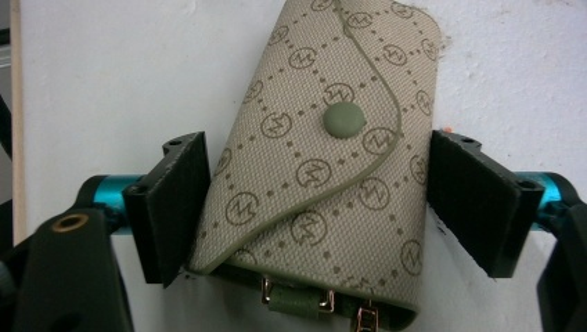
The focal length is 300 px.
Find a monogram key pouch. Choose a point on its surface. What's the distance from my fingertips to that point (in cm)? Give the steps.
Where the fingertips would meet: pixel (316, 188), depth: about 11.2 cm
Monogram key pouch: pixel (310, 231), depth: about 7.2 cm
Forward = object depth - fingertip depth = 7.2 - 11.2 = -4.0 cm
Right of the fingertips: about -0.5 cm
Down from the fingertips: about 0.7 cm
Distance = sqrt(forward^2 + right^2 + down^2) = sqrt((-4.0)^2 + (-0.5)^2 + 0.7^2) = 4.1 cm
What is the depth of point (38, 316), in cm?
4.2
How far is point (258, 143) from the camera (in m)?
0.083
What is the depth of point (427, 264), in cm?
9.3
